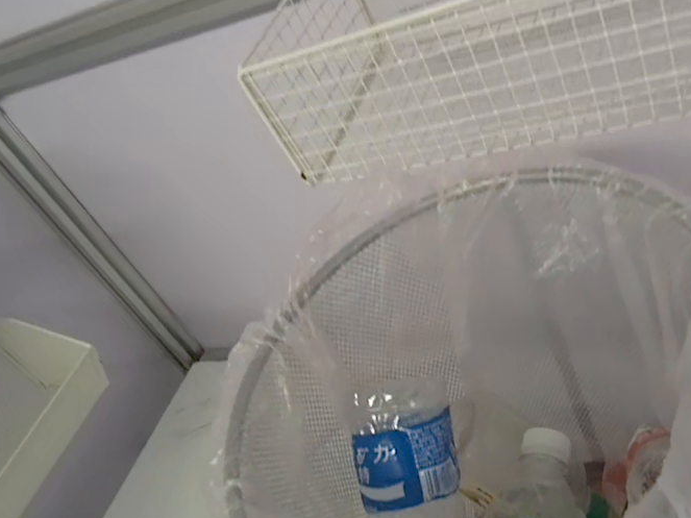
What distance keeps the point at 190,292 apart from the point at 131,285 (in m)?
0.075

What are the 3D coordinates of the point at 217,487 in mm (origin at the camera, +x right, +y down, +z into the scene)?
(-60, 105, 345)

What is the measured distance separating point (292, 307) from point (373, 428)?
86mm

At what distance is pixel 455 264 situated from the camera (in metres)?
0.443

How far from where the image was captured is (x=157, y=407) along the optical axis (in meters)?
0.972

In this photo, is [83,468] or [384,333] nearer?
[384,333]

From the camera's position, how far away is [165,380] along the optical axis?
98.4 centimetres

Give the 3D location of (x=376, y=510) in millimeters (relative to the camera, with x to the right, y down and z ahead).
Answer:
(20, 141, 409)

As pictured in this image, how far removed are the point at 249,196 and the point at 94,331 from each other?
0.293 m

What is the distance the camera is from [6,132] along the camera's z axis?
82.8cm

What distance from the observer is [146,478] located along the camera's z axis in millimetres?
842

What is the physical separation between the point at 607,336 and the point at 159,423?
69.6 cm

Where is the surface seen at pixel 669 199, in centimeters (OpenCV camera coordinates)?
(16.2, -2.8, 33.6)

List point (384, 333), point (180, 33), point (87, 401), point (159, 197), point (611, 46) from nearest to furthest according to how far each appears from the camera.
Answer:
point (384, 333) → point (611, 46) → point (180, 33) → point (87, 401) → point (159, 197)

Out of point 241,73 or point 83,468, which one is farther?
point 83,468

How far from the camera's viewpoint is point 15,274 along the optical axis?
843mm

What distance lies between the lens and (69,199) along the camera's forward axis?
0.877m

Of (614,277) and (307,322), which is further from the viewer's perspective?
(307,322)

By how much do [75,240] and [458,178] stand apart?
0.602 m

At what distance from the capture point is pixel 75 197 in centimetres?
88.1

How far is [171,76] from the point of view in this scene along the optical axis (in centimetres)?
69.3

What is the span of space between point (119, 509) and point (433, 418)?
0.541 metres

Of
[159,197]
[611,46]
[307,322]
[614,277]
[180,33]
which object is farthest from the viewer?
[159,197]
